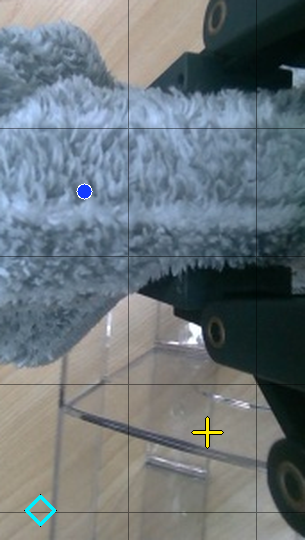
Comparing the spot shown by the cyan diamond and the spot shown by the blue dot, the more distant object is the spot shown by the cyan diamond.
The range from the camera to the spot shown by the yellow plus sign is 0.27 m.
